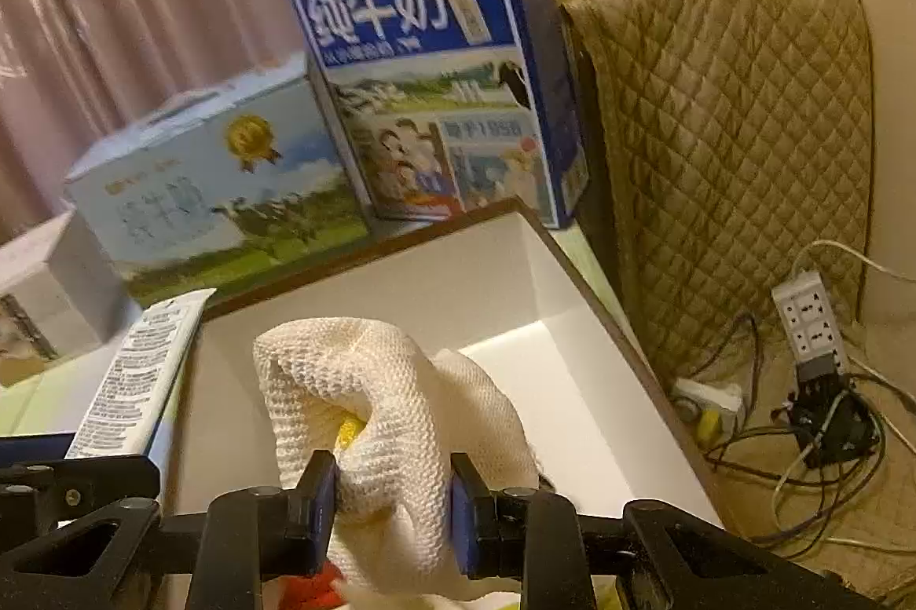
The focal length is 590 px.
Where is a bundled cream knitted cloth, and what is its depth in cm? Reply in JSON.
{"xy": [423, 411], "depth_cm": 12.8}
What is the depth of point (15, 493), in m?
0.12
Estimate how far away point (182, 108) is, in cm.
55.2
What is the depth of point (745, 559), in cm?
6.6
